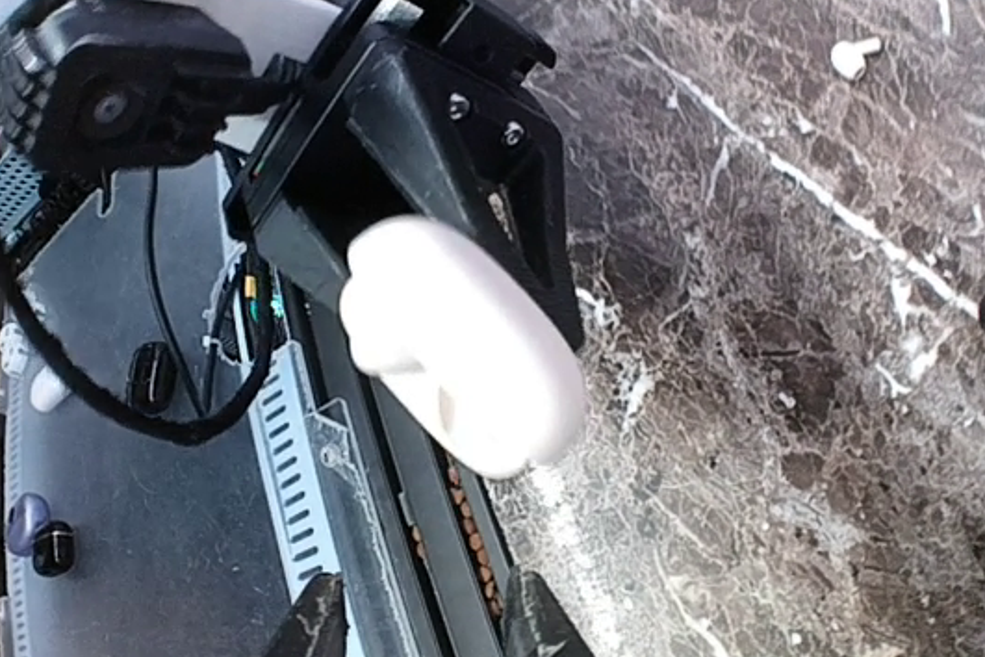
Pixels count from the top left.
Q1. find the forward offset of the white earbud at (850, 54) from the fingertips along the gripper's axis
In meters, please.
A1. 0.212

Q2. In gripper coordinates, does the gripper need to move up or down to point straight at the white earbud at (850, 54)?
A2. up

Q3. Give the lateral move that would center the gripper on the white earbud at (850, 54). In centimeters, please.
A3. 20.9 to the right

